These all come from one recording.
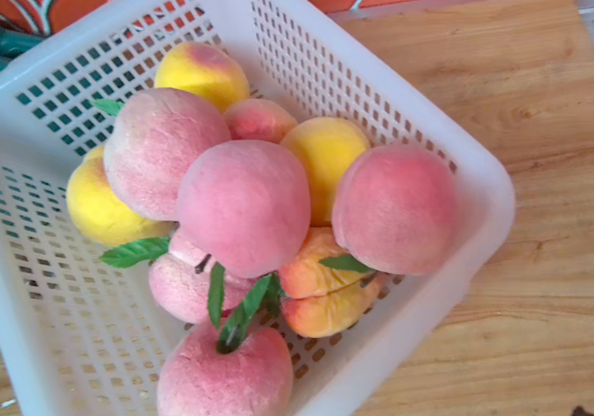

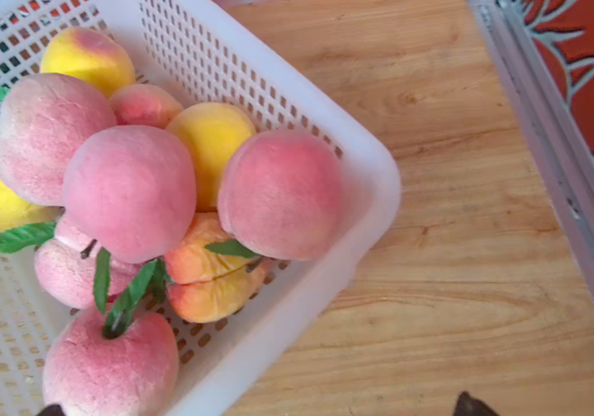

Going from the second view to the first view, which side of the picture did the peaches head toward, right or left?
Right
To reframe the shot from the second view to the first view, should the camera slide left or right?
Left
